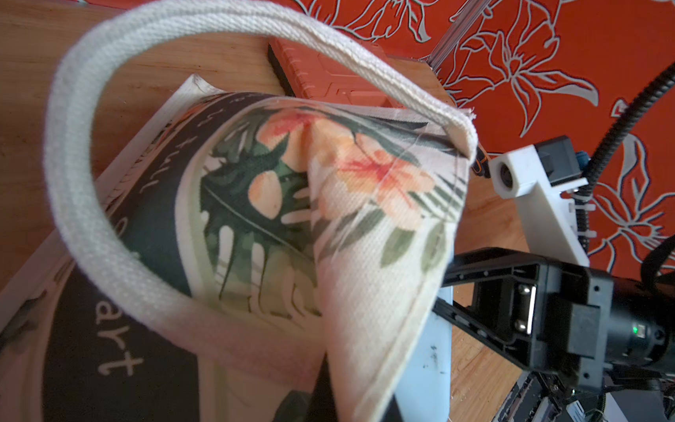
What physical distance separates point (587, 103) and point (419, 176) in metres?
0.797

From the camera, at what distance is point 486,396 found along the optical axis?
37.8 centimetres

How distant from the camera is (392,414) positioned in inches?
2.41

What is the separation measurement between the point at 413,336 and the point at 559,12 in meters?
0.883

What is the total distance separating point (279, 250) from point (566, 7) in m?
0.879

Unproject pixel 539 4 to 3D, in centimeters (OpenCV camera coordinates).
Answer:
(50.6, -48.2, 63.5)

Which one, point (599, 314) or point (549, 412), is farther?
point (549, 412)

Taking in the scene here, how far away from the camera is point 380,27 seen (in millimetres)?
671

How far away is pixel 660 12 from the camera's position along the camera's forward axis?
1.606ft

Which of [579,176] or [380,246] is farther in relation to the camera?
[579,176]

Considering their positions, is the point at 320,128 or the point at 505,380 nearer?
the point at 320,128

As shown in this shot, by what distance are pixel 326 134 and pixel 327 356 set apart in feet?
0.245

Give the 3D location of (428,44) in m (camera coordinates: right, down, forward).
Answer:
(0.285, -0.485, 0.811)

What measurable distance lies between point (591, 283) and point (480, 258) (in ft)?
0.198

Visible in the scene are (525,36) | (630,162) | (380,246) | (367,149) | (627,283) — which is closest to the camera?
(380,246)

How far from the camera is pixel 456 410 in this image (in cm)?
34.8

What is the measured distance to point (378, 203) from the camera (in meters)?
0.086

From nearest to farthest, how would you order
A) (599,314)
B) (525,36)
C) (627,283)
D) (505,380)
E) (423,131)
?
(423,131) < (599,314) < (627,283) < (505,380) < (525,36)

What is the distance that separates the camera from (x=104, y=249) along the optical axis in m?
0.100

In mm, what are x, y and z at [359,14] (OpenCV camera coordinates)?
(52, -427, 610)

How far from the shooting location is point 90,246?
0.320 feet

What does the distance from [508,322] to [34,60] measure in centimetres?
53.1

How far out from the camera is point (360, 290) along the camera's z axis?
7.6 cm
